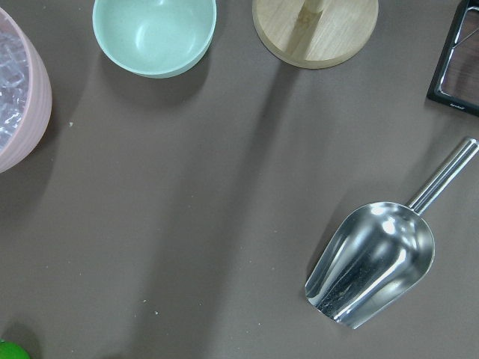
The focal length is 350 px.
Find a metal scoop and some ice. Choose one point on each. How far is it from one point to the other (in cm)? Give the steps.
Metal scoop: pixel (379, 252), depth ≈ 36.7 cm
Ice: pixel (13, 65), depth ≈ 38.1 cm
Difference in the image plane ≈ 44.8 cm
Depth difference = 38.1 - 36.7 = 1.4 cm
Distance = √(difference in the image plane² + depth difference²) = √(44.8² + 1.4²) = 44.8 cm
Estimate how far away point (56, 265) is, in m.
0.404
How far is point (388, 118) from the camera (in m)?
0.407
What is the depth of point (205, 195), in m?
0.407
